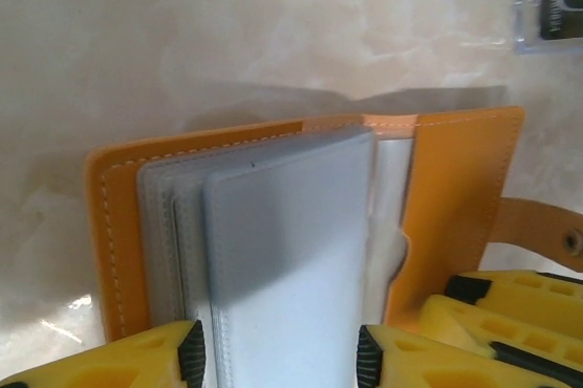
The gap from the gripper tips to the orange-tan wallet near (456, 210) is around 0.096 metres.
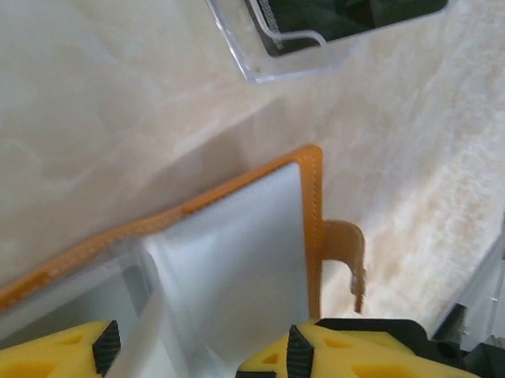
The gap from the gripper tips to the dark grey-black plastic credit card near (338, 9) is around 0.103 metres.
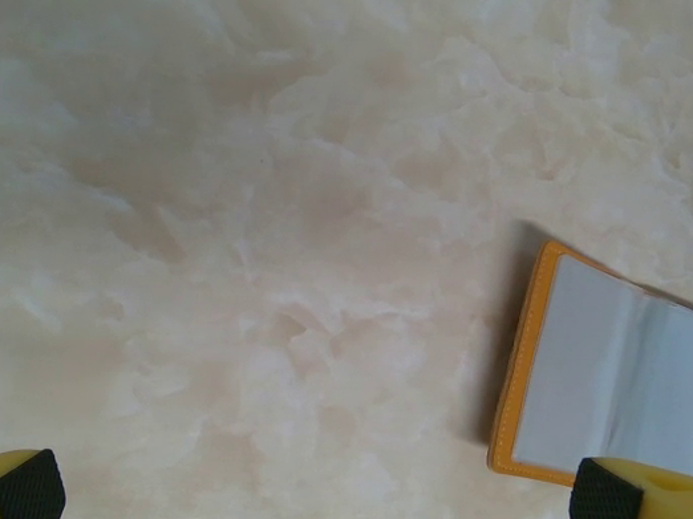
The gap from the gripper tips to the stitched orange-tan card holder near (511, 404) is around 0.155 metres.
